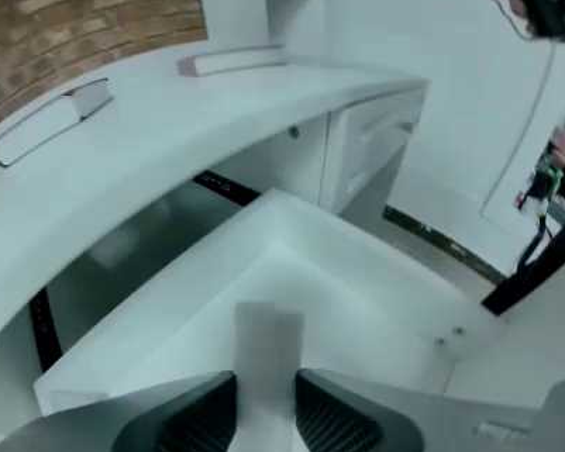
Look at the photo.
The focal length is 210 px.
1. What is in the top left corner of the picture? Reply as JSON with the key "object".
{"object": "brick wall"}
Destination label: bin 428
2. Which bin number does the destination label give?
The label gives bin 428.
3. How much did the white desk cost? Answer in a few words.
Can't tell from the photo
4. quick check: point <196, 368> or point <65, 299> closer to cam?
Point <196, 368>
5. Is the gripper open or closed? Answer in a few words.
Partly open, fingers apart
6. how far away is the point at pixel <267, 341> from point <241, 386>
Approx. 1.1 in
